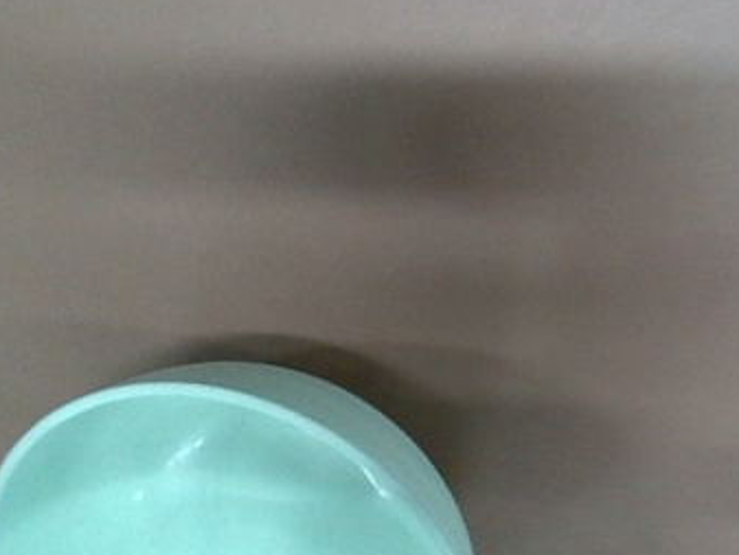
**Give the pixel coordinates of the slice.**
Not in this picture.

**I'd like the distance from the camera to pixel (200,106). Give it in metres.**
Around 0.234 metres.

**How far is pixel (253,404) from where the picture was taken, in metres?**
Around 0.187 metres.

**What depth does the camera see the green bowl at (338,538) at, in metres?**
Around 0.253 metres.

